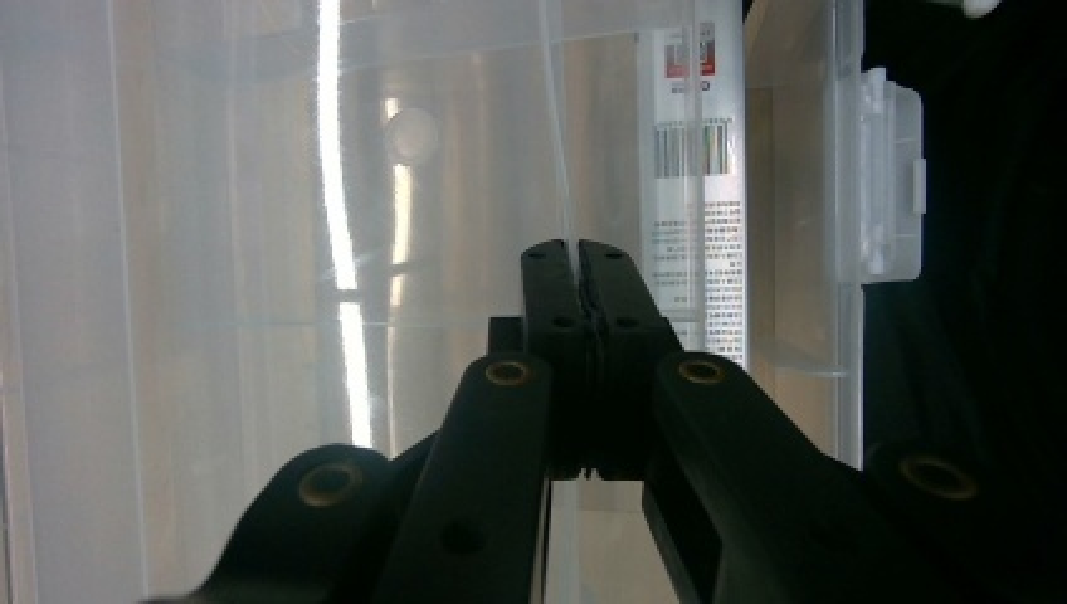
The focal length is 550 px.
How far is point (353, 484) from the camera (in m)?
0.061
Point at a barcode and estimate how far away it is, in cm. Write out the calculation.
Pixel: (675, 157)
Endpoints: (656, 151), (729, 146)
Span in pixels = sqrt((729 - 656)^2 + (151 - 146)^2) = 73 px
True span ≈ 2.4 cm
Depth = focal length * true span / span in pixels = 550 * 2.4 / 73 = 18.1 cm
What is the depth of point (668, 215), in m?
0.186
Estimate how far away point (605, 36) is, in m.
0.189
